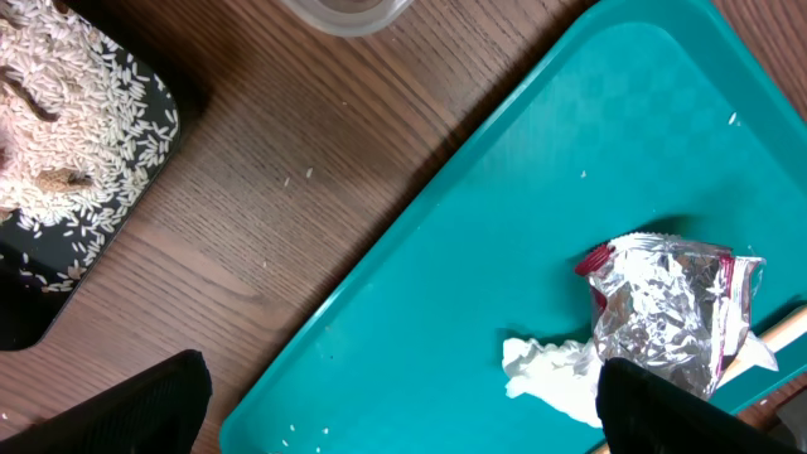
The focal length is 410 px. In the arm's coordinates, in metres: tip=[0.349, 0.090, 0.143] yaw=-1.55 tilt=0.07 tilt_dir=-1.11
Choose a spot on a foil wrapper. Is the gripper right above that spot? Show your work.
Foil wrapper: pixel (668, 281)
Where the gripper would land: (387, 178)
Error right in the image ≈ 0.158 m
Error up in the image ≈ -0.052 m
Image right, in the arm's axes = (cos(yaw), sin(yaw)) = (cos(-1.55), sin(-1.55)) = (0.021, -1.000)
Image up, in the arm's axes = (-sin(yaw), cos(yaw)) = (1.000, 0.021)
Move = error right · image right + error up · image up = 0.158 · (0.021, -1.000) + (-0.052) · (1.000, 0.021) = (-0.049, -0.159) m
Goal = tip + move = (0.349, 0.090) + (-0.049, -0.159) = (0.300, -0.069) m
Length of the move = √((-0.049)² + (-0.159)²) = 0.166 m
Lined up (within 0.02 m)? 0.166 ≥ 0.02, so no
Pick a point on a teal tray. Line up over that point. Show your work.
Teal tray: pixel (385, 377)
Where the gripper would land: (387, 178)
Error right in the image ≈ -0.004 m
Error up in the image ≈ -0.148 m
Image right, in the arm's axes = (cos(yaw), sin(yaw)) = (cos(-1.55), sin(-1.55)) = (0.021, -1.000)
Image up, in the arm's axes = (-sin(yaw), cos(yaw)) = (1.000, 0.021)
Move = error right · image right + error up · image up = -0.004 · (0.021, -1.000) + (-0.148) · (1.000, 0.021) = (-0.148, 0.001) m
Goal = tip + move = (0.349, 0.090) + (-0.148, 0.001) = (0.201, 0.091) m
Length of the move = √((-0.148)² + 0.001²) = 0.148 m
Lined up before the move (within 0.02 m)? 0.148 ≥ 0.02, so no
